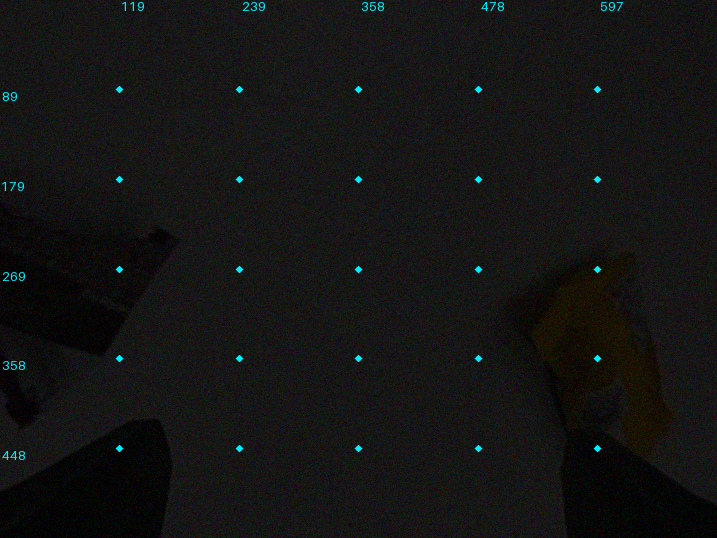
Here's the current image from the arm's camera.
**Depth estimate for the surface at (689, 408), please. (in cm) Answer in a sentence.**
Seen from the camera, the surface at (689, 408) lies at a depth of 44.5cm.

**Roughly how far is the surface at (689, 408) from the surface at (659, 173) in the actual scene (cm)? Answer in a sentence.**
The distance of the surface at (689, 408) from the surface at (659, 173) is about 15.1cm.

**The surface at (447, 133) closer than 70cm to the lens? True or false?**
True

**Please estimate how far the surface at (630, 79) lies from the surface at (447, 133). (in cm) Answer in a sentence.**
The distance of the surface at (630, 79) from the surface at (447, 133) is about 9.1cm.

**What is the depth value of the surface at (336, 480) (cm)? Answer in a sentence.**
From the viewpoint of this photo, the surface at (336, 480) is 30.9cm away.

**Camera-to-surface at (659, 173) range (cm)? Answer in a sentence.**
The range from the camera to the surface at (659, 173) is 35.9cm.

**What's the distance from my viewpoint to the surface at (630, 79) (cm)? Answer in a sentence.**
Measured from the camera, the surface at (630, 79) is 32.9cm away.

